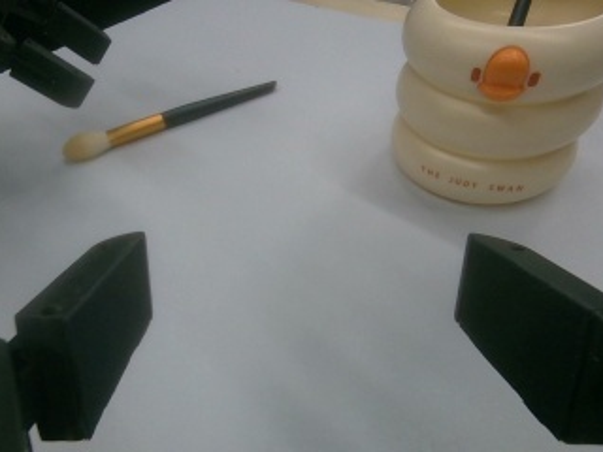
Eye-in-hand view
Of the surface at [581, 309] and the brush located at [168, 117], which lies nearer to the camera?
the surface at [581, 309]
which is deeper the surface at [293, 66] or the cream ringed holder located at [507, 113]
the surface at [293, 66]
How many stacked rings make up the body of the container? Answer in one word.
Three
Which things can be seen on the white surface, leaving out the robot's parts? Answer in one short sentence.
There is a brush and a cream ringed holder with a dark stick in it.
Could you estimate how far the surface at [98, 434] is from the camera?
167 mm
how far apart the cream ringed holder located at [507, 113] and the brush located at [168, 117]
240 mm
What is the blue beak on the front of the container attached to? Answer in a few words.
The beak is orange, not blue.
